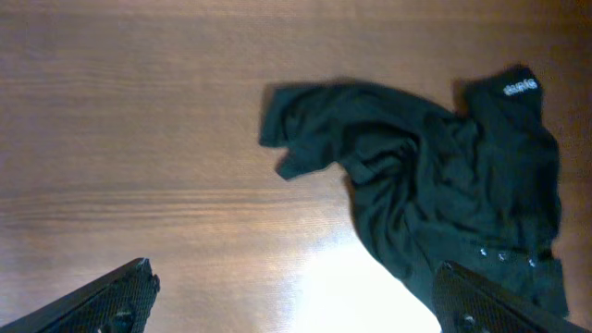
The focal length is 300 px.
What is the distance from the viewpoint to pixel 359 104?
1.378ft

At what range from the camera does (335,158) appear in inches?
16.08

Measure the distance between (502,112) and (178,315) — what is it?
1.822 ft

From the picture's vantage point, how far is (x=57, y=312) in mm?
60

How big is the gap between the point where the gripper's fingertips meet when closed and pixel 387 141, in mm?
335

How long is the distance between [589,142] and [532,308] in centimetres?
64.0

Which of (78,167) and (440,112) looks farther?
(440,112)

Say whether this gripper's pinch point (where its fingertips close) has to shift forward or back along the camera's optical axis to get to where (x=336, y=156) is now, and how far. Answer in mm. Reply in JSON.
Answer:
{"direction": "forward", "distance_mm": 313}

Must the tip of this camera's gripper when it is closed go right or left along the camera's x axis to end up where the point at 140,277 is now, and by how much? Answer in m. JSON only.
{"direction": "left", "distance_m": 0.045}

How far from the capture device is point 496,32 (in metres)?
0.486

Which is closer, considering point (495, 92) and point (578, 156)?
point (495, 92)

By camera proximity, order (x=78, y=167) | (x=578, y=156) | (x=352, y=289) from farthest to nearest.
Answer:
(x=578, y=156) → (x=352, y=289) → (x=78, y=167)

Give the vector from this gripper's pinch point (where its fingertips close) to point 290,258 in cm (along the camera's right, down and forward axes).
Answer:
(-0.3, 9.6, 33.0)

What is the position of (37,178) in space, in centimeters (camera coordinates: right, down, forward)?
(-32.5, 1.5, 37.8)

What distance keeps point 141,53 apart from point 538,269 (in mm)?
673

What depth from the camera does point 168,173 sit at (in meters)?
0.402

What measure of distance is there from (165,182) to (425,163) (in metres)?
0.353

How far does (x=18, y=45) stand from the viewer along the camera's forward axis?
1.239 feet

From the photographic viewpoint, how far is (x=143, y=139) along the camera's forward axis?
15.67 inches

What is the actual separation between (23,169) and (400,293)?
542 millimetres

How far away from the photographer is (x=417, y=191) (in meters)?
0.402

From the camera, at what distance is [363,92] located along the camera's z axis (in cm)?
42.4

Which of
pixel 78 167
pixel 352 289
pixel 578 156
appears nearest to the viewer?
pixel 78 167

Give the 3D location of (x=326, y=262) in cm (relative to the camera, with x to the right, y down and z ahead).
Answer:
(4.7, 13.9, 43.2)

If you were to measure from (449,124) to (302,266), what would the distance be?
303 millimetres

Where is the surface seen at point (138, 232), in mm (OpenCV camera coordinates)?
(-205, 88, 394)

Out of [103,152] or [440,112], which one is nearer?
[103,152]
